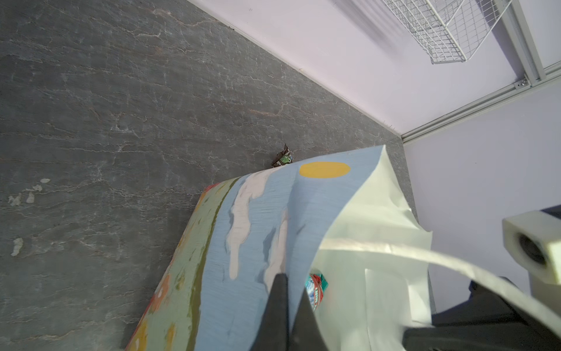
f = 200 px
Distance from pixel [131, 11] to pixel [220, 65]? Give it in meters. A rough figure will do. About 0.16 m
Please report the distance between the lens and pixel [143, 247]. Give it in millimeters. About 266 mm
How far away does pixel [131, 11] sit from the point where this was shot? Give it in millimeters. About 349 mm
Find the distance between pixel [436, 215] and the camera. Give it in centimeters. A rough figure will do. About 72 cm
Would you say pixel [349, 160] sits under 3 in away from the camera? No
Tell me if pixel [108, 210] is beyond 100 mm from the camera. Yes
